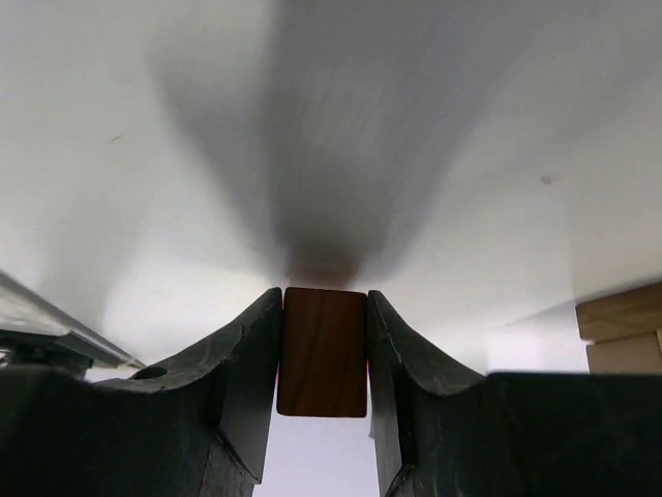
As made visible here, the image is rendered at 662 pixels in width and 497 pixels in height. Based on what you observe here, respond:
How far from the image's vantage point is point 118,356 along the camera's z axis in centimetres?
44.3

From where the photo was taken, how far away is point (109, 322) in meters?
0.280

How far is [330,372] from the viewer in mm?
132

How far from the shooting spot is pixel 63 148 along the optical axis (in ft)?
0.299

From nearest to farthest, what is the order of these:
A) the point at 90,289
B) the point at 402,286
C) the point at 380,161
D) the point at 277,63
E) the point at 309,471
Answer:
the point at 277,63
the point at 380,161
the point at 402,286
the point at 90,289
the point at 309,471

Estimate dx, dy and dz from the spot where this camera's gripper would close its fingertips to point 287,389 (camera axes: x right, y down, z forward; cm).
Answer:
(-1.1, 2.7, -2.1)

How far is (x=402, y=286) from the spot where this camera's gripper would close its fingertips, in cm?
3.3

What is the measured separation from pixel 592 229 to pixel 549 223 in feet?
0.040

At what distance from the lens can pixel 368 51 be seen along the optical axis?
62mm

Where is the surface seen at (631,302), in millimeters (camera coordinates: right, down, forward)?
(104, 20, 144)

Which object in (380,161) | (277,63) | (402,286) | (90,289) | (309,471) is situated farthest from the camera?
(309,471)

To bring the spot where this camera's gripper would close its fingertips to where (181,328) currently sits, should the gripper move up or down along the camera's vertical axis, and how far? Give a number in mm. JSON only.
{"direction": "down", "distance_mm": 39}

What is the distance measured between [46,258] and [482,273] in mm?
170

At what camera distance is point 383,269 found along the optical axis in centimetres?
14.6

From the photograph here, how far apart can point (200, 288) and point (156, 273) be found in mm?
22

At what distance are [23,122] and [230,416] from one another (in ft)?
0.242

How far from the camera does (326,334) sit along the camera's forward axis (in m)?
0.136

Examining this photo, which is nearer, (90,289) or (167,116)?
(167,116)

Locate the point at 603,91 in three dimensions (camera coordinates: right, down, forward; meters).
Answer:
(0.043, -0.025, 0.065)

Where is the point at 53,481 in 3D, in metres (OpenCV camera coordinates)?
(-0.026, 0.021, 0.037)

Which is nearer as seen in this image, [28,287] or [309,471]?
[28,287]

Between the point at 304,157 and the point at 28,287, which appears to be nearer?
the point at 304,157

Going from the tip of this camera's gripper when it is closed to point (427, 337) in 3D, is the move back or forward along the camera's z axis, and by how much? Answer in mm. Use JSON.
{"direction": "forward", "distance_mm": 96}

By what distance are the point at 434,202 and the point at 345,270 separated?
57mm

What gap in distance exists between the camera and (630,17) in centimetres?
5.4

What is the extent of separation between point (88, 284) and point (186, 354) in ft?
0.462

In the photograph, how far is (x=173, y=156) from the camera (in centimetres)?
9.1
